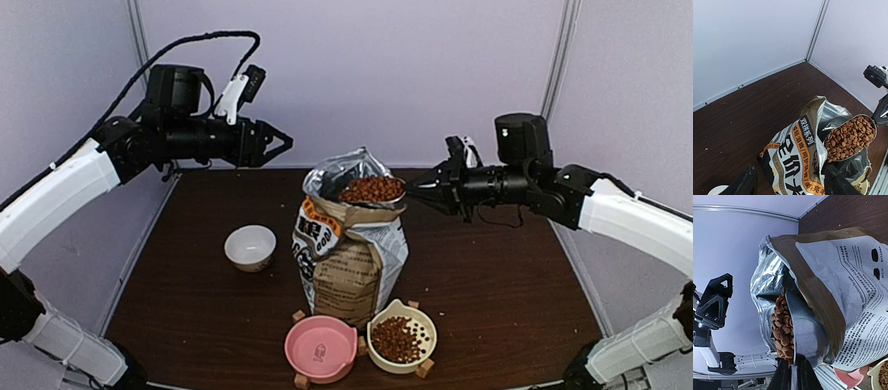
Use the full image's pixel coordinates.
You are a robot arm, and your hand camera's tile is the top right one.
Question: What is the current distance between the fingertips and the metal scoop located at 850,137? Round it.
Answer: 6 inches

